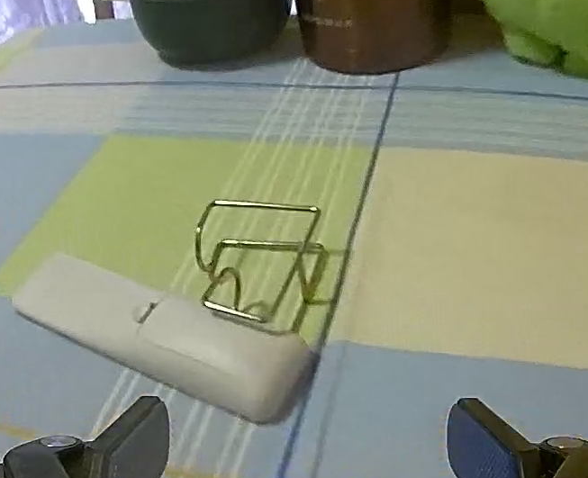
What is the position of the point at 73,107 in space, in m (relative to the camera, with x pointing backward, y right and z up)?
(-0.463, -0.159, 0.095)

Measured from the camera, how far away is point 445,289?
282mm

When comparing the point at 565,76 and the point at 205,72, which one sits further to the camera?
the point at 205,72

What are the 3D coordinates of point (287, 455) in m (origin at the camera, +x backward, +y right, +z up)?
(-0.229, -0.002, -0.076)

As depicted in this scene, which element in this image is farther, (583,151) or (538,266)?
(583,151)

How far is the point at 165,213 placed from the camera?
34.9 centimetres

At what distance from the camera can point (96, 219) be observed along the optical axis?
1.163 ft

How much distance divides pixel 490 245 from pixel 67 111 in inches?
12.40

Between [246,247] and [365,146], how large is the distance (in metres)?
0.101

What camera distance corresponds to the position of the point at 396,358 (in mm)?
256

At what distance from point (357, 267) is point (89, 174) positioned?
0.602 feet

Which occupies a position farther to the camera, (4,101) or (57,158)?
(4,101)

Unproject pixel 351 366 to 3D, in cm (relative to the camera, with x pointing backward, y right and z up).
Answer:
(-25.7, 2.2, -4.9)

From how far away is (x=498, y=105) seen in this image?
39.3cm

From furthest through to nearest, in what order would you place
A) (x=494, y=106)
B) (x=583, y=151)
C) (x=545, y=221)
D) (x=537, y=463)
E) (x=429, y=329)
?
(x=494, y=106)
(x=583, y=151)
(x=545, y=221)
(x=429, y=329)
(x=537, y=463)

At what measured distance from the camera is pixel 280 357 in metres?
0.248

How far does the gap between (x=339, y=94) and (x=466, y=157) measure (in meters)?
0.110

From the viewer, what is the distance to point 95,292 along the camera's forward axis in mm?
294

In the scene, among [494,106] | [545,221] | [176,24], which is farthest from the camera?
[176,24]

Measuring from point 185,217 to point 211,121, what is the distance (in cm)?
9.8

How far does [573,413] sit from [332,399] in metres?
0.089

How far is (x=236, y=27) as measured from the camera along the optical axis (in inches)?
18.29

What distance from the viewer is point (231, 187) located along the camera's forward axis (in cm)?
36.0
